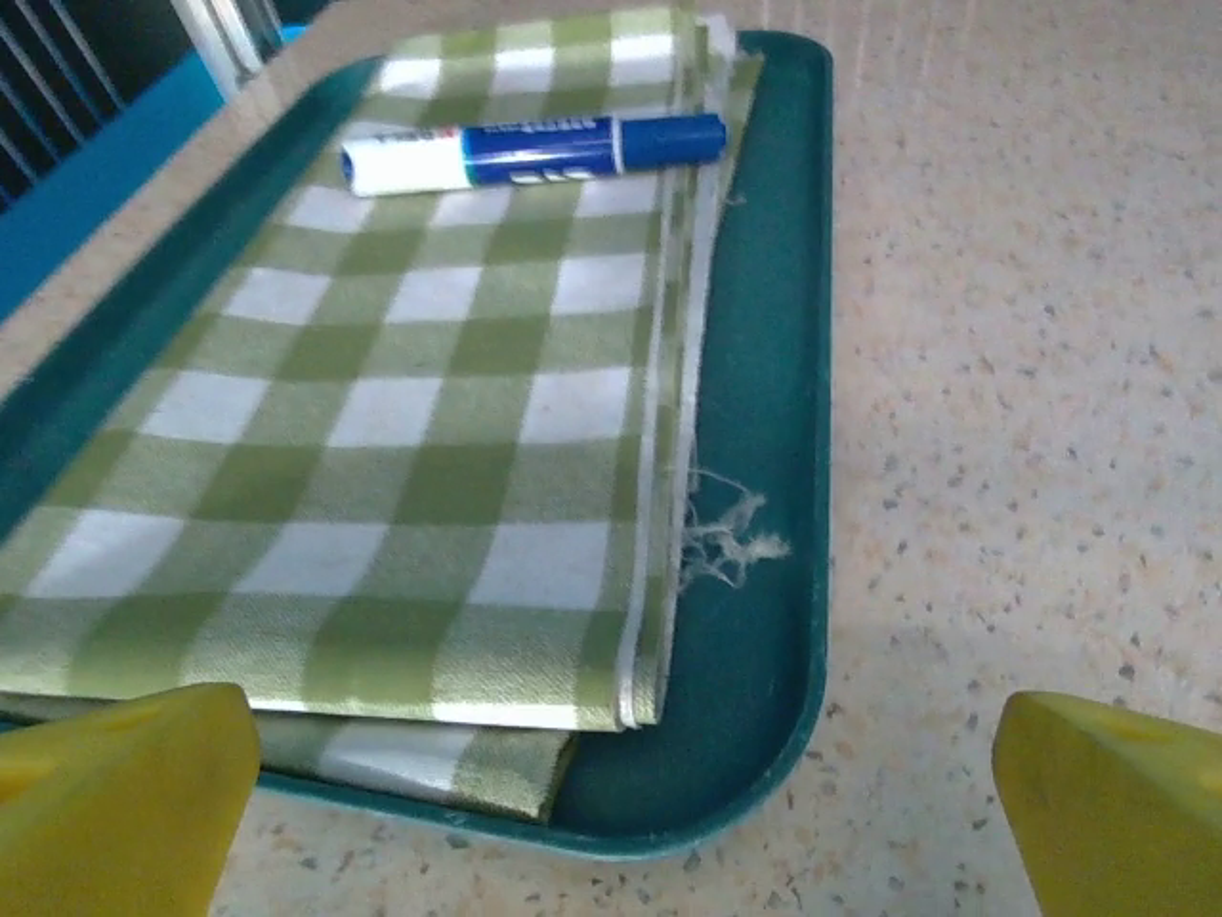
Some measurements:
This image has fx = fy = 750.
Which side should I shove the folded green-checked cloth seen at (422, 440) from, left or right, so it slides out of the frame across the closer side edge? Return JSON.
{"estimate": "right"}

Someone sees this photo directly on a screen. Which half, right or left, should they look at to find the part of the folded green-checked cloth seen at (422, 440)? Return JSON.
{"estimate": "left"}

